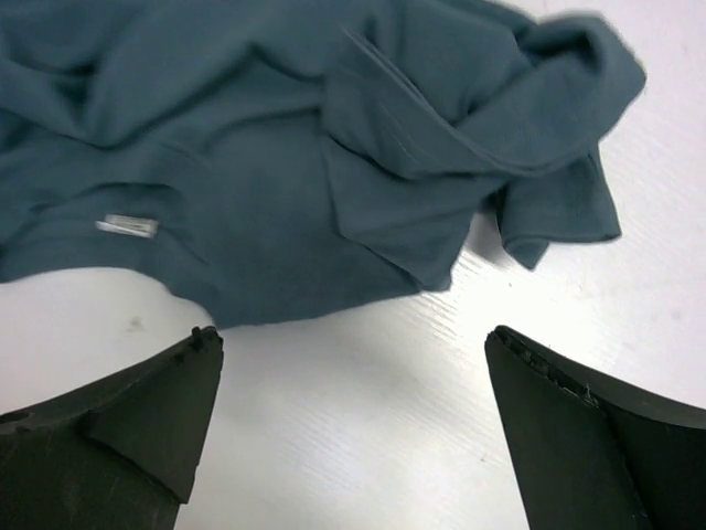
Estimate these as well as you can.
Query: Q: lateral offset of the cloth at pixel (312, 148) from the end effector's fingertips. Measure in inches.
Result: Left: 0.8 inches.
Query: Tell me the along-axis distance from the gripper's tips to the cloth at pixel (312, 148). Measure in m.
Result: Around 0.122 metres.
